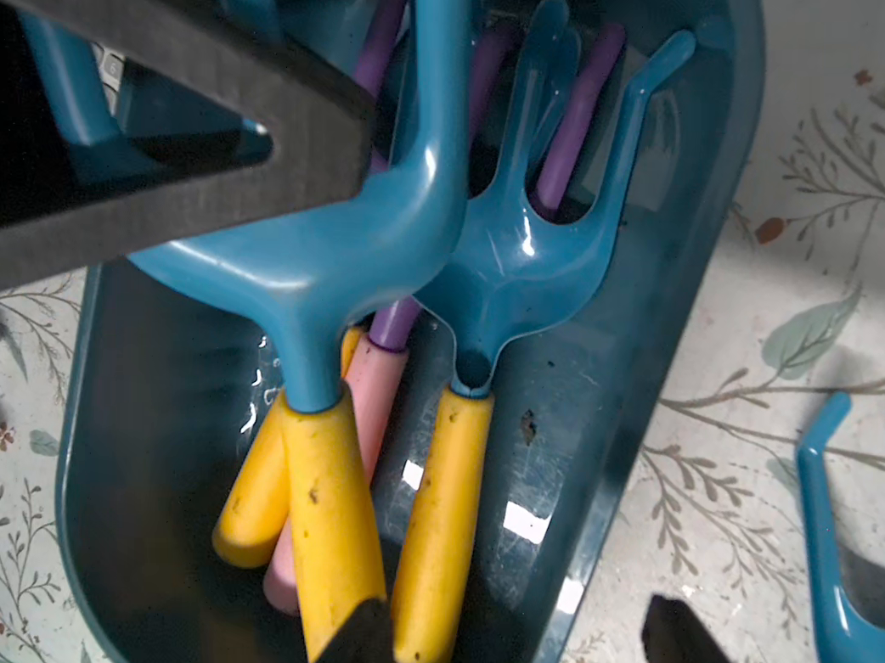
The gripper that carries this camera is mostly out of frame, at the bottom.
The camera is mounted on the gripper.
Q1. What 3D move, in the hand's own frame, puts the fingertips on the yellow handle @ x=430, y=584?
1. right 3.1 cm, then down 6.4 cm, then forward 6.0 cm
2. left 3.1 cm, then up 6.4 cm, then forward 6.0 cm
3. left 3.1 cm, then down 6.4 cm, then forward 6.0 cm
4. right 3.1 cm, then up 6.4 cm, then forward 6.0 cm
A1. 3

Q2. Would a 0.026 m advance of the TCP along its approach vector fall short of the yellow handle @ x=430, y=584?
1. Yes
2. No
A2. 1

